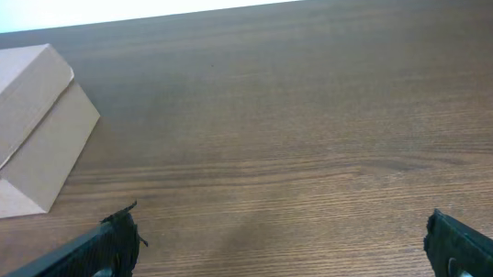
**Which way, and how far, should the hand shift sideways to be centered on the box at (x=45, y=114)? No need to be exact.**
left: 23 centimetres

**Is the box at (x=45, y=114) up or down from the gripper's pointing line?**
down

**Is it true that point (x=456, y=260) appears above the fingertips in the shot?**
no

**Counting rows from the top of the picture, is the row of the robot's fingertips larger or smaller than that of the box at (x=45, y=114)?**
larger

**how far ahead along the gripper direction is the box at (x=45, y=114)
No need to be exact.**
18 centimetres

